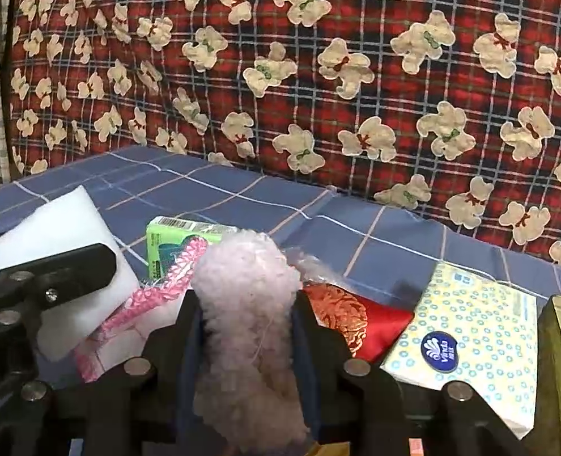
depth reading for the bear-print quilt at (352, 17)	35.5 centimeters
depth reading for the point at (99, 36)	55.6 centimeters
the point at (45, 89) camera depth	64.8 centimeters
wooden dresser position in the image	wooden dresser not visible
